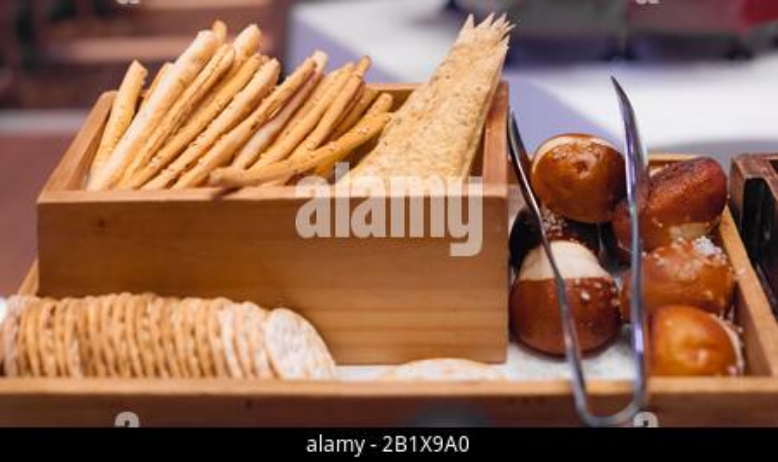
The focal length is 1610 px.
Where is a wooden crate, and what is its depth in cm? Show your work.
Position in the image: (284, 262)
Endpoints: (38, 220), (505, 289)
Span in the image = √((505 − 38)² + (289 − 220)²) = 472 px
Physical span ≈ 27.3 cm
Depth = focal length × physical span ÷ span in the image = 1610 × 27.3 ÷ 472 = 93.1 cm
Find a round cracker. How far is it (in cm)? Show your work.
Position in the image: (443, 371)
Endpoints: (379, 378), (500, 372)
Span in the image = √((500 − 379)² + (378 − 372)²) = 121 px
Physical span ≈ 6.8 cm
Depth = focal length × physical span ÷ span in the image = 1610 × 6.8 ÷ 121 = 90.5 cm
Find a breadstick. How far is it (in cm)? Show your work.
Position in the image: (303, 161)
Endpoints: (211, 184), (389, 118)
Span in the image = √((389 − 211)² + (184 − 118)²) = 190 px
Physical span ≈ 11.4 cm
Depth = focal length × physical span ÷ span in the image = 1610 × 11.4 ÷ 190 = 96.6 cm
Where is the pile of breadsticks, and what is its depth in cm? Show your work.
Position in the image: (235, 118)
Endpoints: (101, 139), (391, 97)
Span in the image = √((391 − 101)² + (139 − 97)²) = 293 px
Physical span ≈ 18.2 cm
Depth = focal length × physical span ÷ span in the image = 1610 × 18.2 ÷ 293 = 100.0 cm
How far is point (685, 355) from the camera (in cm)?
87.0
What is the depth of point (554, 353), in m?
0.941
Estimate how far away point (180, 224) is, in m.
0.919
